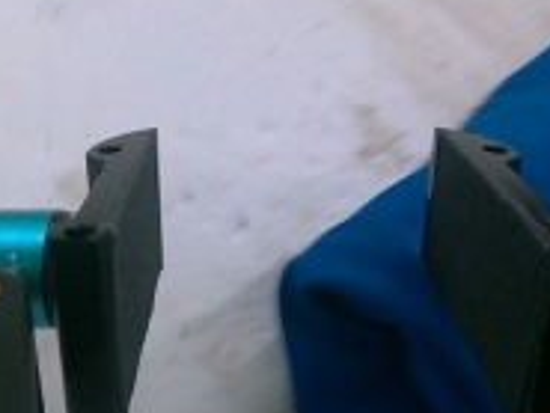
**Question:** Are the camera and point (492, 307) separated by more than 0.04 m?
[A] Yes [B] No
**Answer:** [A] Yes

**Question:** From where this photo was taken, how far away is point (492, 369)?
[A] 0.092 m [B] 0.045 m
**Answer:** [A] 0.092 m

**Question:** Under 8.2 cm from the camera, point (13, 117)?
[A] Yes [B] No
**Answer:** [B] No

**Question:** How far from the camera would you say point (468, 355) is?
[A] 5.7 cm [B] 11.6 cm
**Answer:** [B] 11.6 cm

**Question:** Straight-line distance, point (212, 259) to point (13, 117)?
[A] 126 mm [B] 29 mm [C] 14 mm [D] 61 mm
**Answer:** [D] 61 mm

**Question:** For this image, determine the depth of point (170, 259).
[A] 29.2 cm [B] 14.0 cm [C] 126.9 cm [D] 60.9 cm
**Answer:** [B] 14.0 cm

